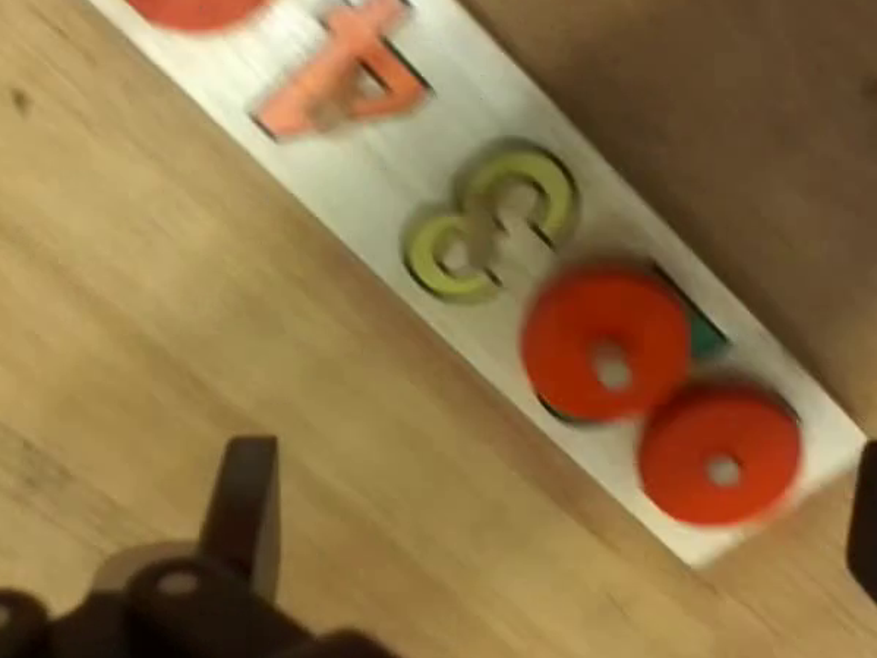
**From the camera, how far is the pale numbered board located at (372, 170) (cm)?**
24.2 centimeters.

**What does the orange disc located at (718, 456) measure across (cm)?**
3.6 centimeters.

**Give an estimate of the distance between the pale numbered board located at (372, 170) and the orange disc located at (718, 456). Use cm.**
10.1 centimeters.

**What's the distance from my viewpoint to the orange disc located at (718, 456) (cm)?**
24.3 centimeters.

